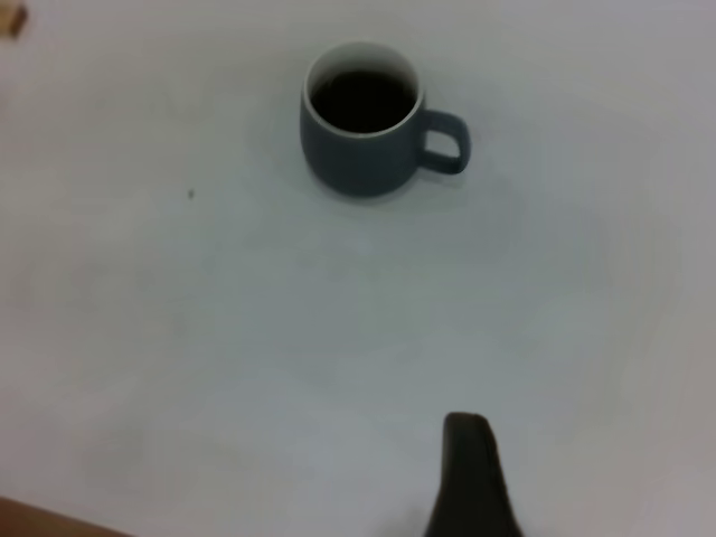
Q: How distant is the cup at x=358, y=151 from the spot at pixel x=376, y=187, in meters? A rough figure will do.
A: Roughly 0.05 meters.
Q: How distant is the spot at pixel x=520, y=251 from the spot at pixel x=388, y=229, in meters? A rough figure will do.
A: Roughly 0.10 meters.
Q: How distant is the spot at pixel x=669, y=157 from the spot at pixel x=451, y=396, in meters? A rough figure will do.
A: Roughly 0.27 meters.
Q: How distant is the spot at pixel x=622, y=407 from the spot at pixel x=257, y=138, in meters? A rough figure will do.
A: Roughly 0.34 meters.
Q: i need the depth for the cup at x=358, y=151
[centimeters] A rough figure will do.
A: Roughly 48 centimeters.
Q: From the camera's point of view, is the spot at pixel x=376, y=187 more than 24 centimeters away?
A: Yep.
